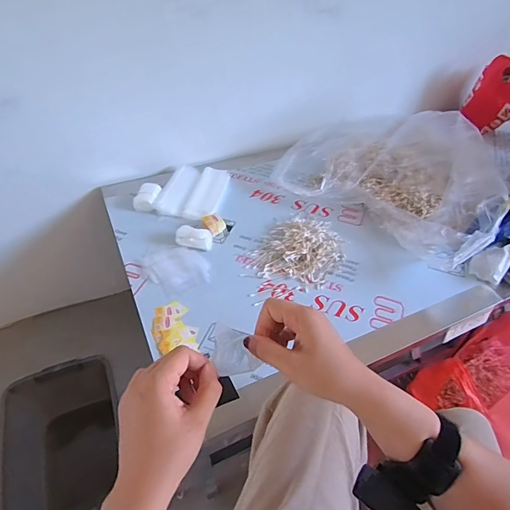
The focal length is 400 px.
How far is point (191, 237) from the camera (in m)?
0.964
